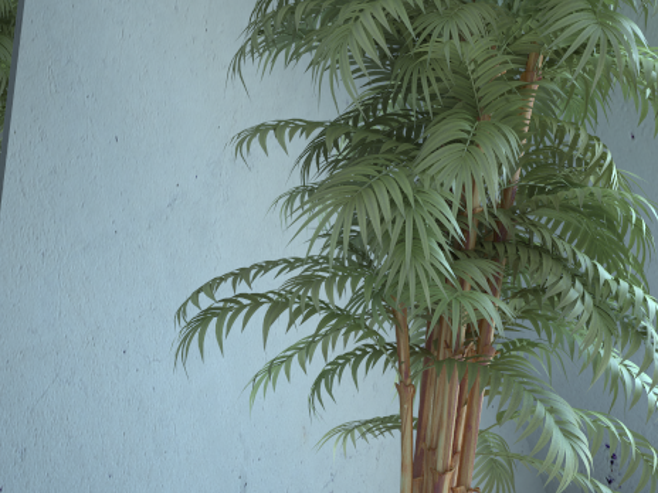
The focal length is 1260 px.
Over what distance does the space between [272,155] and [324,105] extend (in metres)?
0.23

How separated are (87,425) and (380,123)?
45.2 inches

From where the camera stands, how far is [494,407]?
4.00 meters

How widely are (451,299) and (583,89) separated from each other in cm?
65

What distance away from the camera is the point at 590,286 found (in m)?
2.11

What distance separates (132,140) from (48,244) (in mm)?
340

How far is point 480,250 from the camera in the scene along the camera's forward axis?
219 cm

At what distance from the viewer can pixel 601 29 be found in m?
1.90

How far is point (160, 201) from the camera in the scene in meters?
3.10

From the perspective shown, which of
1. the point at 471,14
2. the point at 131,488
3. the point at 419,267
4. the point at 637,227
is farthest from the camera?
the point at 131,488

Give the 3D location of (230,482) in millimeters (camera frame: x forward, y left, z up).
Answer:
(3293, 259, -621)

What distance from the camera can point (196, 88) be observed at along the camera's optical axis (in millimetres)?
3160

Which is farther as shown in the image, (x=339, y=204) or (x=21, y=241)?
(x=21, y=241)

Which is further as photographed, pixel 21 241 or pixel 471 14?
pixel 21 241

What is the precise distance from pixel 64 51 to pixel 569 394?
1868 millimetres

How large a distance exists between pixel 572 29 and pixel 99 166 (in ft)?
4.66

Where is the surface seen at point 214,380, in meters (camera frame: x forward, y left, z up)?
(3.24, 0.30, -0.35)

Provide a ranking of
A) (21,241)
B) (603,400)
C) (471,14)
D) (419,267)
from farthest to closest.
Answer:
1. (603,400)
2. (21,241)
3. (471,14)
4. (419,267)

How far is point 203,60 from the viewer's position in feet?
10.4

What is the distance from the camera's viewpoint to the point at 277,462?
134 inches

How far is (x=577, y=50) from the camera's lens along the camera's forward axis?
2457 millimetres

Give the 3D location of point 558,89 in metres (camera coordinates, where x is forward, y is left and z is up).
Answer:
(2.27, -0.40, 0.28)

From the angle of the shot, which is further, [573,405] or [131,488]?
[573,405]
